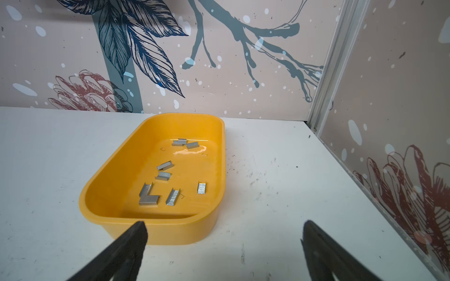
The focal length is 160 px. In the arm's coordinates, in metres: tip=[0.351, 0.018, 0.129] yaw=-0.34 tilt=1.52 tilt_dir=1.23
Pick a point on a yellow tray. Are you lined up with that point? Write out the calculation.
Yellow tray: at (155, 233)
Going straight down, the gripper lands: below the image
Gap right in the image: about -0.066 m
Gap up in the image: about 0.039 m
Image right, in the arm's axes = (cos(yaw), sin(yaw)) = (cos(-0.34), sin(-0.34)) = (0.943, -0.333)
Image up, in the arm's axes = (-sin(yaw), cos(yaw)) = (0.333, 0.943)
Move = gap right * image right + gap up * image up = -0.066 * (0.943, -0.333) + 0.039 * (0.333, 0.943) = (-0.049, 0.059) m
Goal = tip + move = (0.351, 0.018) + (-0.049, 0.059) = (0.302, 0.077) m
Distance to move = sqrt((-0.049)^2 + 0.059^2) = 0.077 m
Lined up (within 0.02 m)? 0.077 >= 0.02, so no
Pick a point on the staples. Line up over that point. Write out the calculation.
Staples: at (173, 196)
Going straight down, the gripper lands: below the image
Gap right in the image: about -0.071 m
Gap up in the image: about 0.115 m
Image right, in the arm's axes = (cos(yaw), sin(yaw)) = (cos(-0.34), sin(-0.34)) = (0.943, -0.333)
Image up, in the arm's axes = (-sin(yaw), cos(yaw)) = (0.333, 0.943)
Move = gap right * image right + gap up * image up = -0.071 * (0.943, -0.333) + 0.115 * (0.333, 0.943) = (-0.029, 0.132) m
Goal = tip + move = (0.351, 0.018) + (-0.029, 0.132) = (0.322, 0.150) m
Distance to move = sqrt((-0.029)^2 + 0.132^2) = 0.135 m
Already lined up (within 0.02 m)? 0.135 >= 0.02, so no
